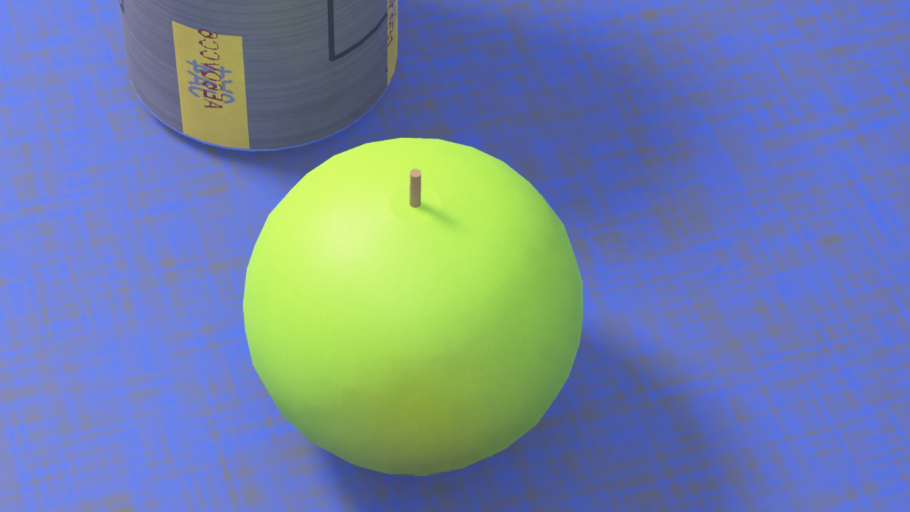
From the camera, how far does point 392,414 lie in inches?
19.61

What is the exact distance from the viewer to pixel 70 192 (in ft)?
1.958

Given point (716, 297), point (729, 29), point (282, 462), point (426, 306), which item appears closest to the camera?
point (426, 306)

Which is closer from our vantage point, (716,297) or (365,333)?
(365,333)

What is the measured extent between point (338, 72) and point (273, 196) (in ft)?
0.121

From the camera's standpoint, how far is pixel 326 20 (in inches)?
22.55

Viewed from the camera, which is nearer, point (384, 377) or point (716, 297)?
point (384, 377)

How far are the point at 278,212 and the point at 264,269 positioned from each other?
0.015 meters

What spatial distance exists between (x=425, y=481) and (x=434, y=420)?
46mm

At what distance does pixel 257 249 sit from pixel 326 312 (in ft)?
0.107

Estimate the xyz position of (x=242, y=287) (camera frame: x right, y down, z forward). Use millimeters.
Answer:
(-54, 8, 578)

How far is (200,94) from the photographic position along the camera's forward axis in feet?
1.932

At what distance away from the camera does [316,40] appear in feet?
1.890

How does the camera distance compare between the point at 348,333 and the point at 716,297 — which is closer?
the point at 348,333

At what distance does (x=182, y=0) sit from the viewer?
1.852 ft

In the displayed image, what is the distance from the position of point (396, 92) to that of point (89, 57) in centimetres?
8.5

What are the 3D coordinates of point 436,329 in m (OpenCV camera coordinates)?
(-0.004, 0.016, 0.491)

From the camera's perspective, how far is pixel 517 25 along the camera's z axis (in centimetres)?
64.0

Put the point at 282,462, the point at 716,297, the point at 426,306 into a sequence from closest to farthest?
the point at 426,306
the point at 282,462
the point at 716,297

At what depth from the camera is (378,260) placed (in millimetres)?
494

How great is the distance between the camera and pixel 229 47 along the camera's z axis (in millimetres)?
573

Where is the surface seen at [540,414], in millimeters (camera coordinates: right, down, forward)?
(20, 36, 520)

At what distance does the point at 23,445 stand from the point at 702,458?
162 mm
